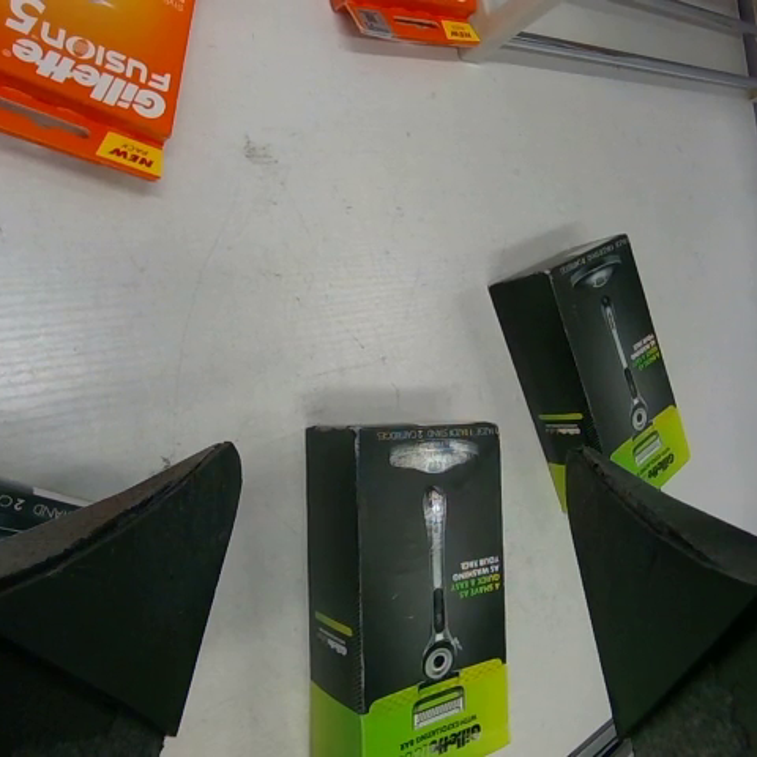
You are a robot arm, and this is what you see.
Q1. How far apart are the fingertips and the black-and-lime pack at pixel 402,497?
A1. 169mm

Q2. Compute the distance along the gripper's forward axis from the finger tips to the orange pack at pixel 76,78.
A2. 182mm

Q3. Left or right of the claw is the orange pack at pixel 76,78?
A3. left

